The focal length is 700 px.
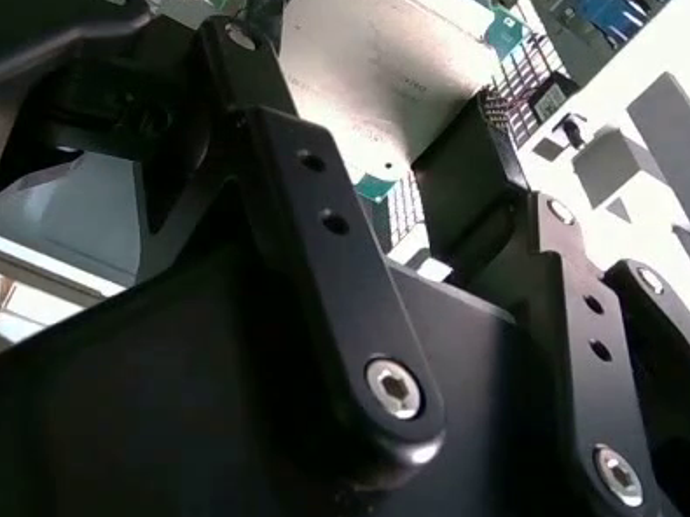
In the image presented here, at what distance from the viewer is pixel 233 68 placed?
0.337 feet

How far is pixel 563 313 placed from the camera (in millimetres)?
99

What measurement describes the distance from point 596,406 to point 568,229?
4.5 centimetres

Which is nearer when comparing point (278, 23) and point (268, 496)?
point (268, 496)

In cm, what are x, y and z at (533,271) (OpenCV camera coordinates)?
(3.0, 0.2, 11.2)

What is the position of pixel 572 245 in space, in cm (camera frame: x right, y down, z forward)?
(3.9, -0.2, 12.1)

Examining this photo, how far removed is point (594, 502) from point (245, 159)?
5.7 cm

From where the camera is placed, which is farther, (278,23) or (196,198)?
(278,23)

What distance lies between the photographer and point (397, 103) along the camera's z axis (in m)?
0.151

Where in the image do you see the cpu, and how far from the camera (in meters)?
(388, 20), 0.143 meters

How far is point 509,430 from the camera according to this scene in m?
0.087

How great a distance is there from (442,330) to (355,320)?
0.023 metres

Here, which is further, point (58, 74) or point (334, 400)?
point (58, 74)

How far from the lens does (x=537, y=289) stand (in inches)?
4.28

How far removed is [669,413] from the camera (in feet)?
0.379

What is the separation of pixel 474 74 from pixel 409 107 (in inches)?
0.62

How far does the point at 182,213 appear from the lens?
0.104 metres

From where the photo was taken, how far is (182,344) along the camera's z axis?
7.2 centimetres
